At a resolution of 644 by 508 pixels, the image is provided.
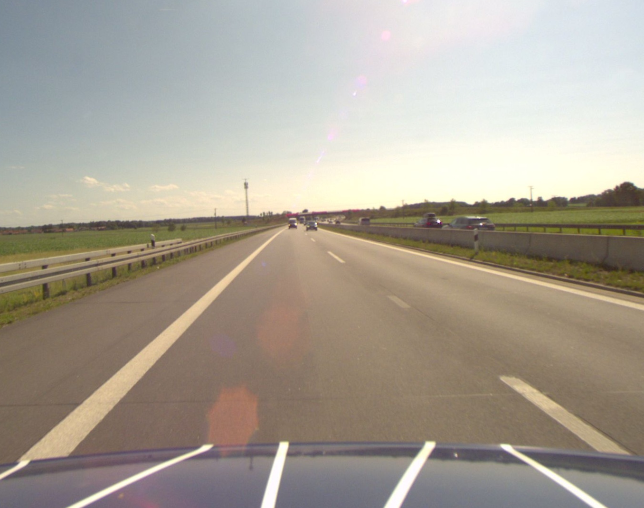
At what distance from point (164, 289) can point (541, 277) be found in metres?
9.88

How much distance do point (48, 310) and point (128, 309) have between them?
1.59m

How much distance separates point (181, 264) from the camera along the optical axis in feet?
58.3

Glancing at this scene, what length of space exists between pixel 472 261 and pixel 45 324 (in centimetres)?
1373

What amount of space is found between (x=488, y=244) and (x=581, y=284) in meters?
7.55

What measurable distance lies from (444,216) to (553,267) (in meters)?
30.6

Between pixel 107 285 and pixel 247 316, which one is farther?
pixel 107 285

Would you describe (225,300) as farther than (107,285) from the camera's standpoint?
No

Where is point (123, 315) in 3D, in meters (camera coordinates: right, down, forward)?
(-3.75, 1.14, 7.86)

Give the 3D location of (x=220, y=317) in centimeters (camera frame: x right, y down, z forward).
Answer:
(-184, 111, 759)

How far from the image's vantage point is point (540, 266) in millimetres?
13353

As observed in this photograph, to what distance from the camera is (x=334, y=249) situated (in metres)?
24.2

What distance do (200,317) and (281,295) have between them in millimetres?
2412

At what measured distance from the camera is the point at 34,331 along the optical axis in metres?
6.76

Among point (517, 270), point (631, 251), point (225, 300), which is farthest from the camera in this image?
point (517, 270)

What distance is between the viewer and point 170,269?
15695mm

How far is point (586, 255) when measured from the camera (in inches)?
486

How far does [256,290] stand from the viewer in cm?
1071

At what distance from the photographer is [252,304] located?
28.3 ft

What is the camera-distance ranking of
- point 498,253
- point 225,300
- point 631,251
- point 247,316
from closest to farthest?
point 247,316, point 225,300, point 631,251, point 498,253

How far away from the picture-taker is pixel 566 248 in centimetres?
1322

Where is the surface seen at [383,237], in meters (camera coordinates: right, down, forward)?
(4.44, -1.27, 33.22)
